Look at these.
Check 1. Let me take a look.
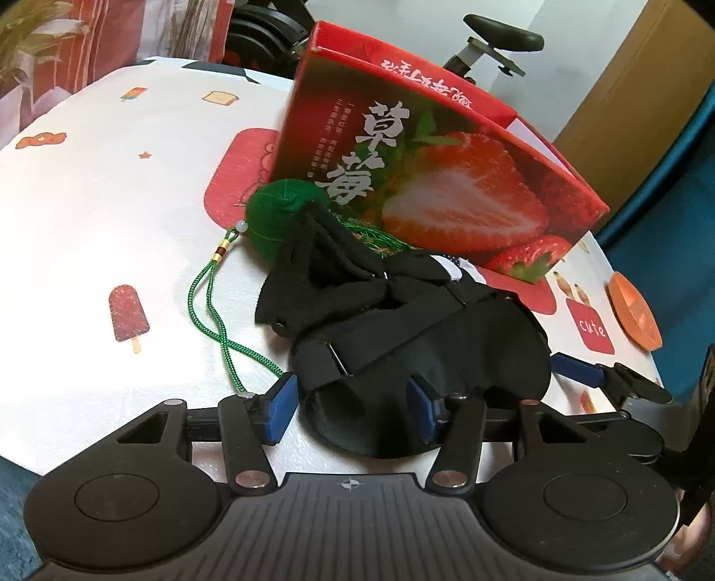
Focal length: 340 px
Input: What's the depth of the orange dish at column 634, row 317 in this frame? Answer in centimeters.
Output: 37.3 centimetres.
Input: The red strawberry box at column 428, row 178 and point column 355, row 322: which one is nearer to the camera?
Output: Point column 355, row 322.
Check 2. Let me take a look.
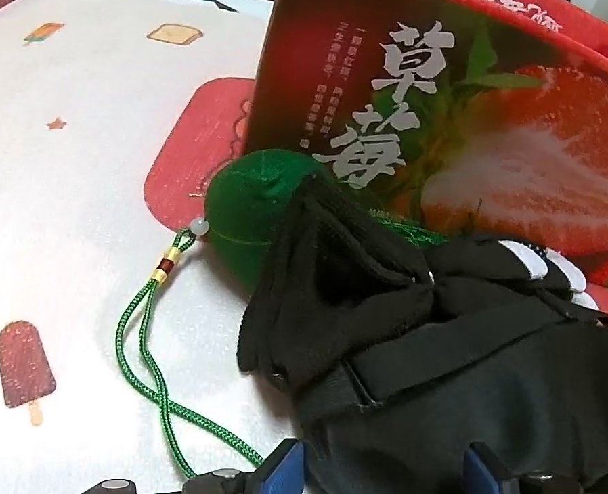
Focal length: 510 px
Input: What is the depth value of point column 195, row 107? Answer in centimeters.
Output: 31.2 centimetres.
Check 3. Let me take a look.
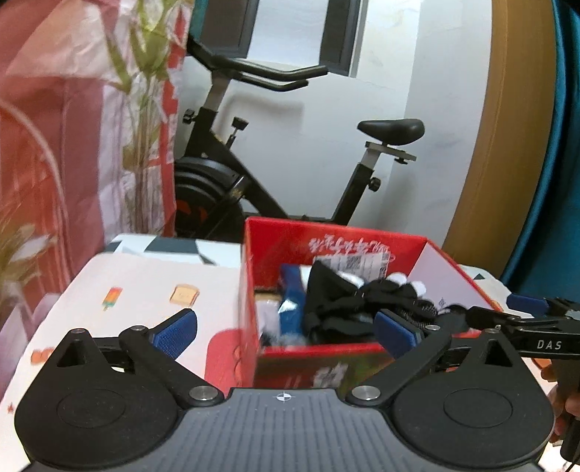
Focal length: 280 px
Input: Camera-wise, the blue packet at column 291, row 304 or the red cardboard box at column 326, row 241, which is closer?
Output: The blue packet.
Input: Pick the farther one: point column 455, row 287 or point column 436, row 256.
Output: Point column 436, row 256.
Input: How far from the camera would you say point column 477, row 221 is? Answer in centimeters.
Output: 70.1 centimetres.
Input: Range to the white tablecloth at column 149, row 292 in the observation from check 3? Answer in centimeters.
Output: 37.8 centimetres.
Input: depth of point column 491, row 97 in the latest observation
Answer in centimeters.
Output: 56.5 centimetres.
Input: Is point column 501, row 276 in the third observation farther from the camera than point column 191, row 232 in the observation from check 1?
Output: Yes.
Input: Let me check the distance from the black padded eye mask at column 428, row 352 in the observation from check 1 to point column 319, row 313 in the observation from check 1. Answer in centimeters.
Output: 6.9 centimetres.
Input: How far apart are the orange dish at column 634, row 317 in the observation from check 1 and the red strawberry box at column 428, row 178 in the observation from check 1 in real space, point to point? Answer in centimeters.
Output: 41.7 centimetres.
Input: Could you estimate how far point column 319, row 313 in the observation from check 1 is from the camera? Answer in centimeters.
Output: 16.1 centimetres.
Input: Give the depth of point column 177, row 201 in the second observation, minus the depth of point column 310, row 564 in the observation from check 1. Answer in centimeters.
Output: 20.6 centimetres.
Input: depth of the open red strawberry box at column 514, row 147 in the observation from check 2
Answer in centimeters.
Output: 22.1 centimetres.
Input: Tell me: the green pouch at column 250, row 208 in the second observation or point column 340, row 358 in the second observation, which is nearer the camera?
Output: Point column 340, row 358 in the second observation.
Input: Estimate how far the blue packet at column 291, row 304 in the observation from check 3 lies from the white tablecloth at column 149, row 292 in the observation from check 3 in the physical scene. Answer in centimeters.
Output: 23.4 centimetres.
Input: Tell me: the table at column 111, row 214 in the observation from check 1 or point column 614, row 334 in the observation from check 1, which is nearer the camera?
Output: The table at column 111, row 214 in the observation from check 1.
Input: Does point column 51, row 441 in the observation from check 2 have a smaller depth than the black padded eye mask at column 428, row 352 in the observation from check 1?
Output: Yes.
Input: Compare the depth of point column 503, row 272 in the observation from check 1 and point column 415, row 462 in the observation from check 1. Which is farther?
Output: Point column 503, row 272 in the observation from check 1.
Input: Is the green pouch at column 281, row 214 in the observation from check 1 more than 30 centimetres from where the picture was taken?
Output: No.
